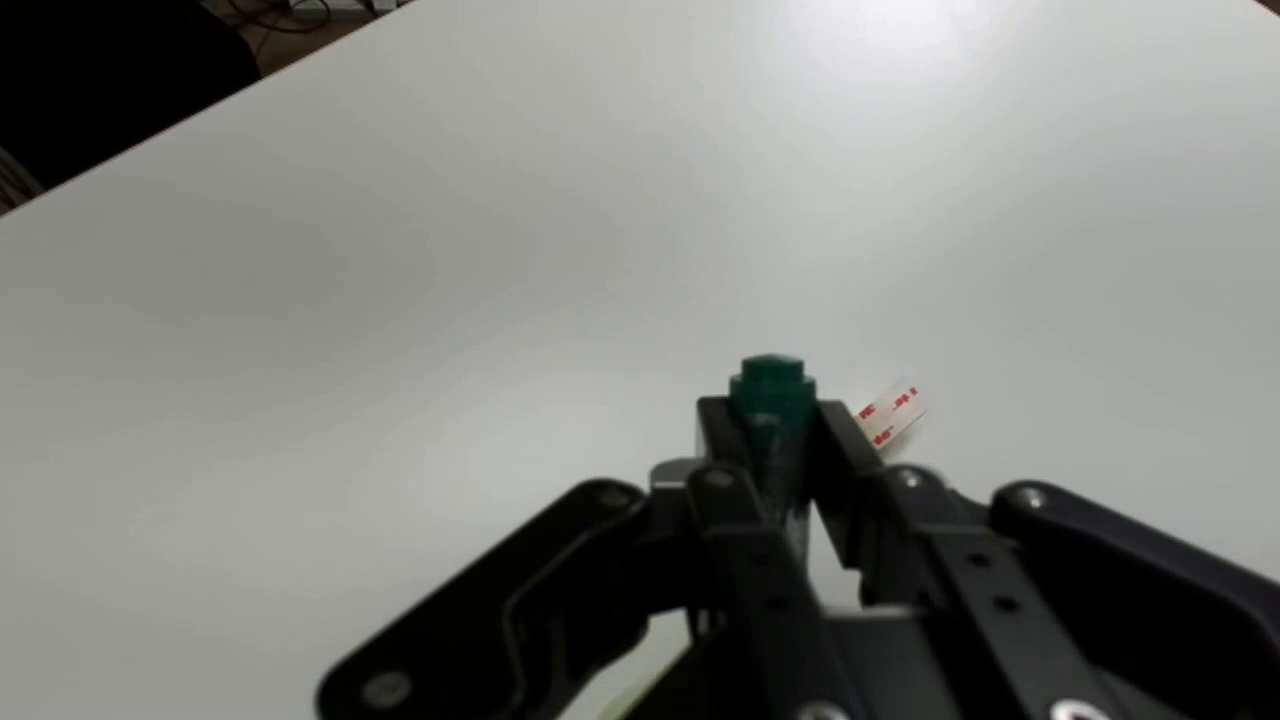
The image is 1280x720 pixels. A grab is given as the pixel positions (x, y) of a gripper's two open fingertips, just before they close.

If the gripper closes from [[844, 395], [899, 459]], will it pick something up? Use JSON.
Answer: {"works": true}

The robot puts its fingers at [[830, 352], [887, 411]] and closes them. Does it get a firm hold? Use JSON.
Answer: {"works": false, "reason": "finger_hits_object"}

